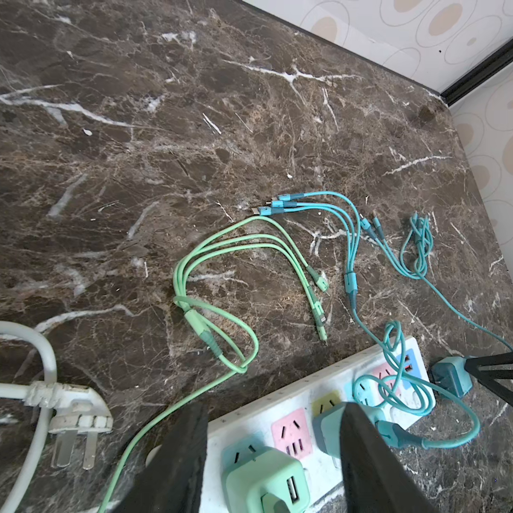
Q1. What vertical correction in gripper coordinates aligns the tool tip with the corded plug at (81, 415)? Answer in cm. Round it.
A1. The TCP, moving up or down in gripper coordinates to center on the corded plug at (81, 415), needs to go 6cm down.

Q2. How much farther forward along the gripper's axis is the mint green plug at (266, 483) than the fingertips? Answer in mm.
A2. I'd say 30mm.

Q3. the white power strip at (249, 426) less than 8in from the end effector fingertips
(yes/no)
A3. Yes

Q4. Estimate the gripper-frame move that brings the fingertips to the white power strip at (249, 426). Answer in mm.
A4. Shift 18mm to the left, 116mm down and 76mm forward.

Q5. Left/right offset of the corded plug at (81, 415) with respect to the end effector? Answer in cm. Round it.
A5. Just about 11cm to the left.

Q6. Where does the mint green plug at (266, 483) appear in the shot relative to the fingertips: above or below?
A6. The mint green plug at (266, 483) appears below the fingertips in the shot.

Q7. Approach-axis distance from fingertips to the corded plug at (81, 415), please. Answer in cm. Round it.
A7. Something like 5cm.

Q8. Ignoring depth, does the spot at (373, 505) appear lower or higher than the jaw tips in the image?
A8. The spot at (373, 505) is lower in the image.

